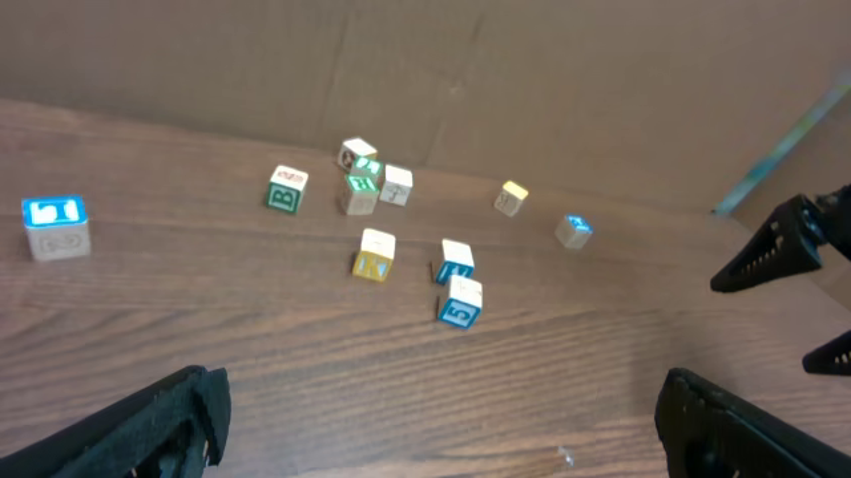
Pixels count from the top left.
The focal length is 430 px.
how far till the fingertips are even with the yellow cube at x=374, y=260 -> ~0.256 m.
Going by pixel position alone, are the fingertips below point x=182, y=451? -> No.
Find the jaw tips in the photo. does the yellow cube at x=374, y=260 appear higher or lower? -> Higher.
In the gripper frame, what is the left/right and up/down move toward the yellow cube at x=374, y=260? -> Left: 0.045 m, down: 0.108 m.
